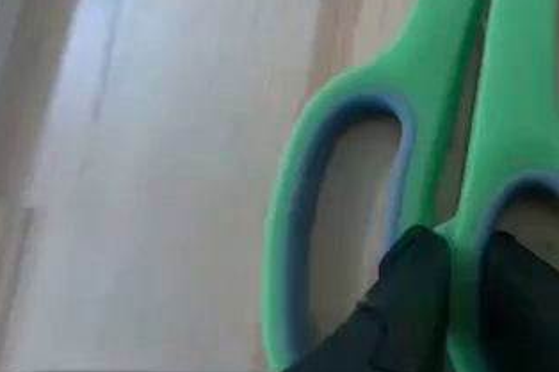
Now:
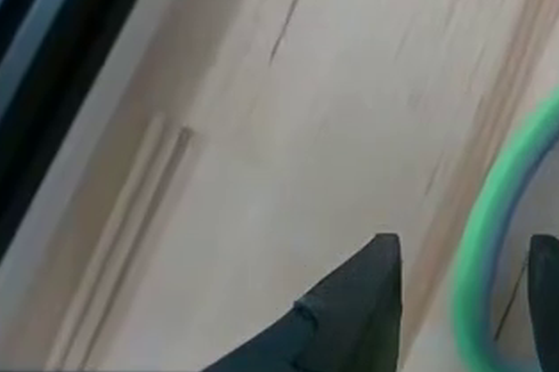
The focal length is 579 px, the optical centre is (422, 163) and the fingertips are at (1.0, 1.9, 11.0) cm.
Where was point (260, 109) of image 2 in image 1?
[93, 169]
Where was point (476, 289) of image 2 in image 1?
[279, 304]
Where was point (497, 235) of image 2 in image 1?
[291, 256]
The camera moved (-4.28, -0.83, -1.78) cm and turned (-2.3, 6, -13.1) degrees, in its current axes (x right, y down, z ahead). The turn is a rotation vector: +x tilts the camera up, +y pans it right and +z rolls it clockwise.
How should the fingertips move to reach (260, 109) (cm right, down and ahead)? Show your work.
In image 1: (93, 169)
Lens distortion: small
Corrected for the turn = (93, 169) rotated by (2.3, -6, 13.1) degrees = (17, 58)
Parallax in x = 17 - 260 = -243 px
Pixels from centre = 17 - 422 = -405 px
Depth = (focal length * move right - pixels from centre * move ahead) / parallax = (579 * (-4.28) - (-405) * (-1.78)) / (-243) = (-2478.12 - 720.9) / (-243) = -3199.02 / (-243) = 13.2 cm
Right of the camera = (x - centre x) * depth / focal length = (260 - 422) * 13.2 / 579 = -3.7 cm
Down from the camera = (y - centre y) * depth / focal length = (109 - 163) * 13.2 / 579 = -1.2 cm
From the fingertips = (right, down, depth) - fingertips = (-3.7, -1.2, 13.2) - (1.0, 1.9, 11.0) = (-4.7, -3.1, 2.2) cm
Would the fingertips close on that exact spot? no
